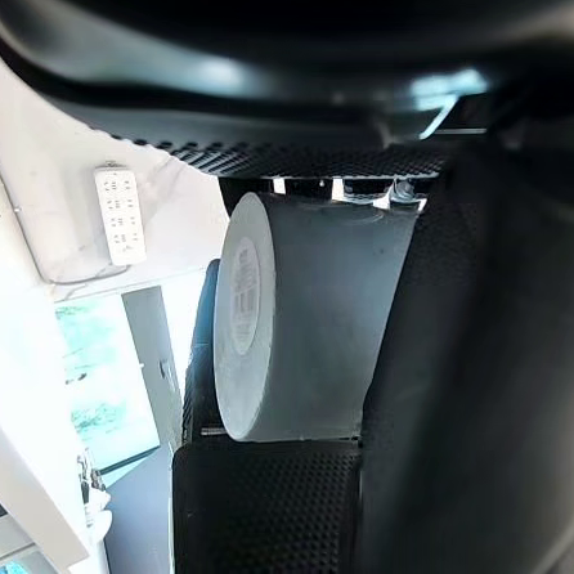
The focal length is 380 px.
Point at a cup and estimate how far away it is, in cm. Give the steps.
Pixel: (287, 330)
Opposite edges: (298, 438), (321, 203)
Apparent size = √((321 - 298)² + (438 - 203)²) = 236 px
Real size ≈ 5.2 cm
Distance = focal length × real size / apparent size = 380 × 5.2 / 236 = 8.4 cm
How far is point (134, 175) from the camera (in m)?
0.790
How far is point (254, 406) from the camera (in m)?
0.081
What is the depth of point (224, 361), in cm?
10.1
